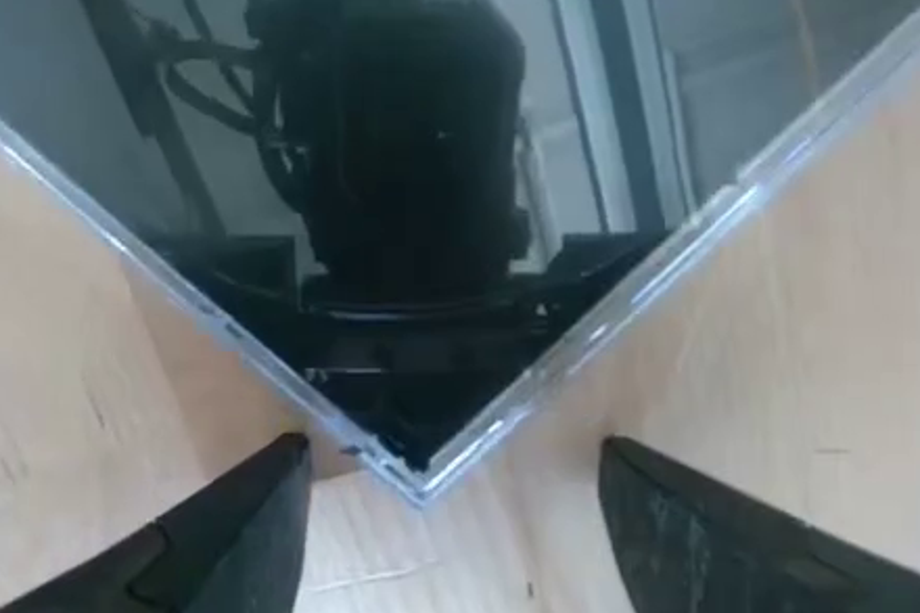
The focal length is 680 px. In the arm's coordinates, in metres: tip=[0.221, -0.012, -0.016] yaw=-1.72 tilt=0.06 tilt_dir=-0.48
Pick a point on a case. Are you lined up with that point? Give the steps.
Case: at (402, 231)
Spot straight below the gripper: (445, 472)
Gap right in the picture ≈ -0.008 m
Gap up in the picture ≈ 0.039 m
Picture right, in the arm's axes = (cos(yaw), sin(yaw)) = (cos(-1.72), sin(-1.72)) = (-0.149, -0.989)
Picture up, in the arm's axes = (-sin(yaw), cos(yaw)) = (0.989, -0.149)
Move = gap right * picture right + gap up * picture up = -0.008 * (-0.149, -0.989) + 0.039 * (0.989, -0.149) = (0.040, 0.002) m
New position = tip + move = (0.221, -0.012) + (0.040, 0.002) = (0.261, -0.010) m
Length of the move = sqrt(0.040^2 + 0.002^2) = 0.040 m
Lined up (within 0.02 m)? 0.040 >= 0.02, so no
